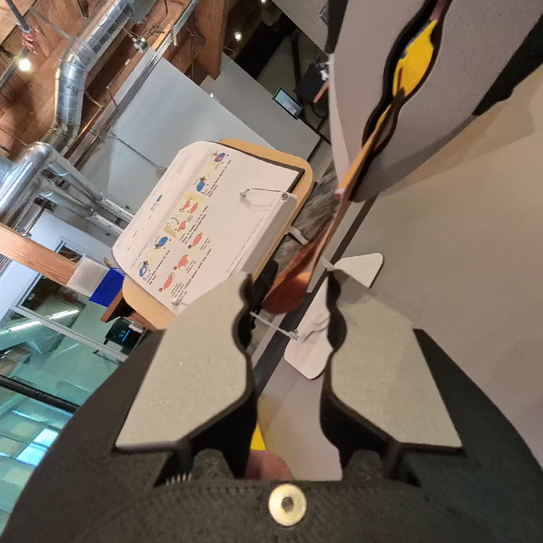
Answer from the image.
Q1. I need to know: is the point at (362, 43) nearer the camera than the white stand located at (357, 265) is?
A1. yes

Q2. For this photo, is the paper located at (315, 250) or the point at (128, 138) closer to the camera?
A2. paper located at (315, 250)

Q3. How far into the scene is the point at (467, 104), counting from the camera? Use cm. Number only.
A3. 10.9

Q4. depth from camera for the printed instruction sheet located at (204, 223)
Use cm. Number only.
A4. 50.8

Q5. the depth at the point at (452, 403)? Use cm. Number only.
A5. 6.4

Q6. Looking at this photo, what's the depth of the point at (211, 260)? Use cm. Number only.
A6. 47.2

